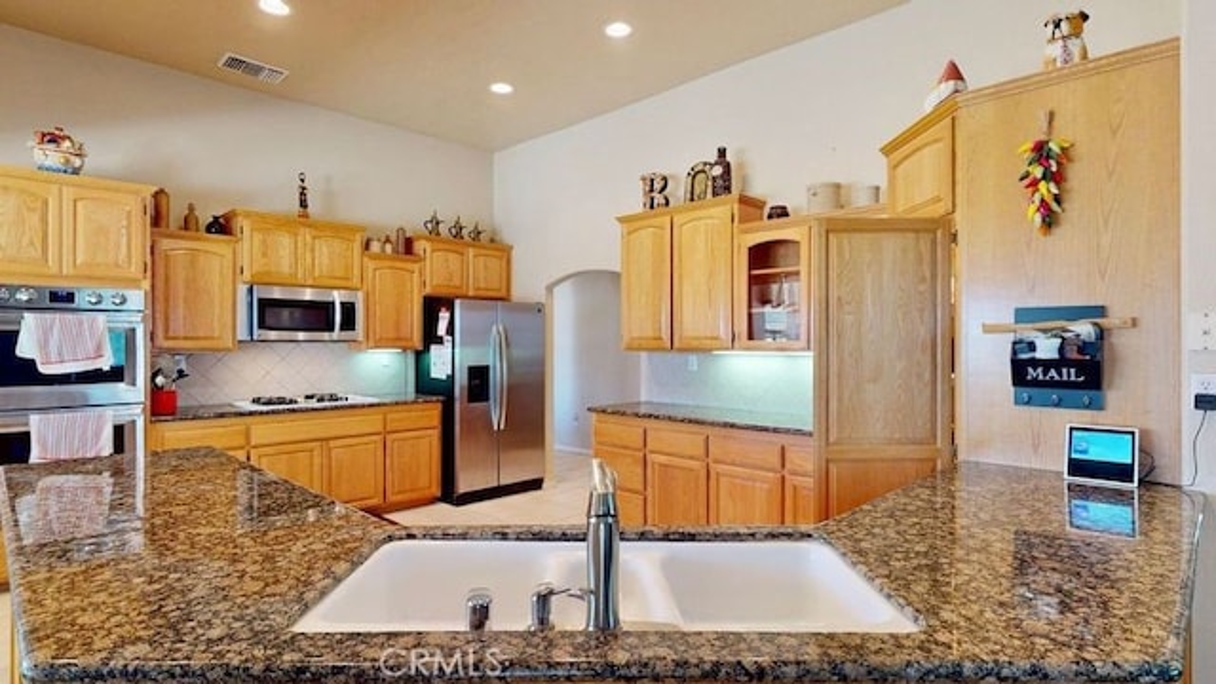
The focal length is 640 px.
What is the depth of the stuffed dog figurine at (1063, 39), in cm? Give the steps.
Endpoints: (1067, 12), (1067, 65)
Physical size ≈ 18.2 cm
Apparent size = 65 - 12 = 53 px
Depth = focal length × physical size / apparent size = 640 × 18.2 / 53 = 219.8 cm
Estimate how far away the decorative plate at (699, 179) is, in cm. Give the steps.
Endpoints: (699, 161), (699, 200)
Physical size ≈ 26.4 cm
Apparent size = 200 - 161 = 39 px
Depth = focal length × physical size / apparent size = 640 × 26.4 / 39 = 433.2 cm
